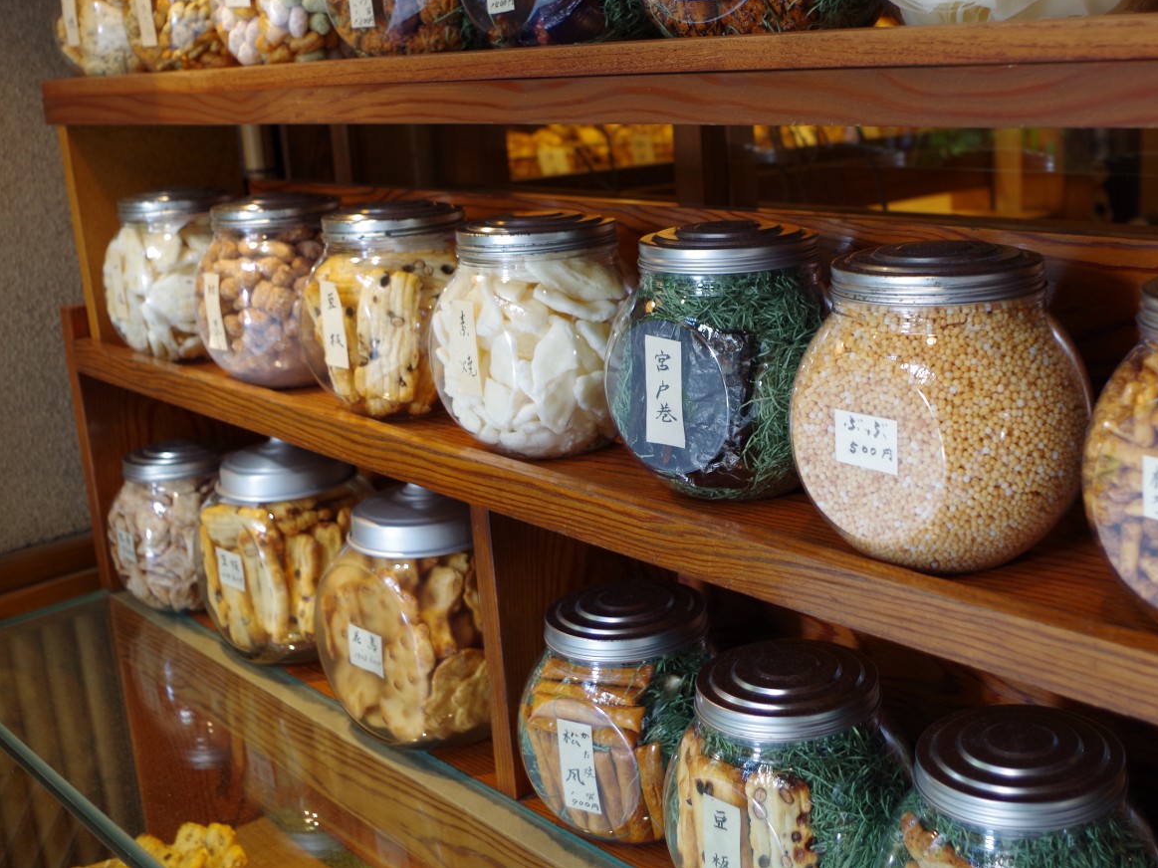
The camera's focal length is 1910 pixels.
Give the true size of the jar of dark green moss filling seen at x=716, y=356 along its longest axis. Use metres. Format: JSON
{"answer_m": 0.22}
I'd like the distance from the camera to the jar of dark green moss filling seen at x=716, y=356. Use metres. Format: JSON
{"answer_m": 1.54}
